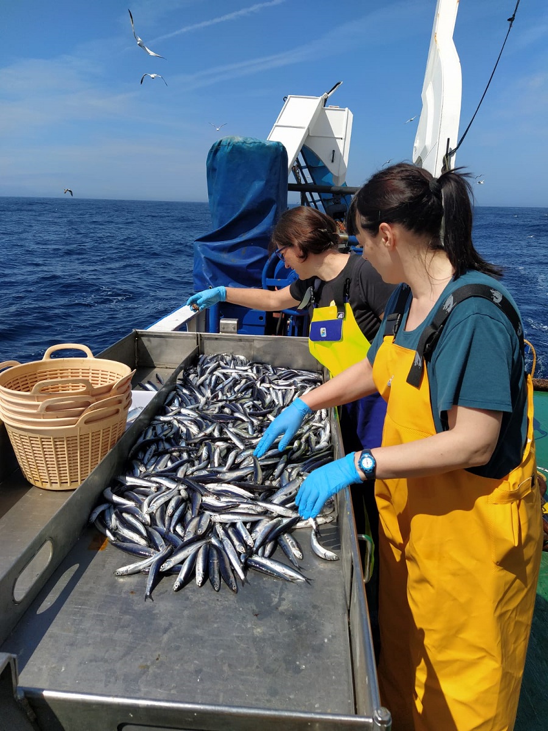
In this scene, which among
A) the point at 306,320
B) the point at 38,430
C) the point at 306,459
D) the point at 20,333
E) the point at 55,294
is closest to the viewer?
the point at 38,430

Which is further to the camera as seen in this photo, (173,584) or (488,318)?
(173,584)

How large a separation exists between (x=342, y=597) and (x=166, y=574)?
33.7 inches

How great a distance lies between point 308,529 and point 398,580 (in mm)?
575

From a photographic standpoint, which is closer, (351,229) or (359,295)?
(351,229)

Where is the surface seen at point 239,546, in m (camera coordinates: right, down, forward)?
(-0.18, 0.94, 2.46)

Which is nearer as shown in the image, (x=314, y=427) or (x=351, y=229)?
(x=351, y=229)

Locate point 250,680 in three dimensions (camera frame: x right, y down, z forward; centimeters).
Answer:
(-9, 118, 178)

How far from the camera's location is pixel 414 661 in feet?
7.83

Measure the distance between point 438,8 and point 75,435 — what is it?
8.54 meters

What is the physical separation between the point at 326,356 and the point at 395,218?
207 cm

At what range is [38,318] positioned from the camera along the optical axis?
59.7 feet

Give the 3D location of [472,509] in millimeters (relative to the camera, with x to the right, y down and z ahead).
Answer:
(842, 612, 2006)

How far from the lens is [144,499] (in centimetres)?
280

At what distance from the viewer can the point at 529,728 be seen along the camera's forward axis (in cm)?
287

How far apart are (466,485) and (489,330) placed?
68cm

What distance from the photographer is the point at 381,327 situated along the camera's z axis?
8.54 feet

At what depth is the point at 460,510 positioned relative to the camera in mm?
2039

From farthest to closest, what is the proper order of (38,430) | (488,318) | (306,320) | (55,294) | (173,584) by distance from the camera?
(55,294) → (306,320) → (38,430) → (173,584) → (488,318)

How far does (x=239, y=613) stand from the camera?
82.3 inches

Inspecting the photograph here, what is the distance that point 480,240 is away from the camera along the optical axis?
4966 centimetres

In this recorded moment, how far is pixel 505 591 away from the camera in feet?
6.74

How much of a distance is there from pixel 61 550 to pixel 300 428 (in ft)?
6.48
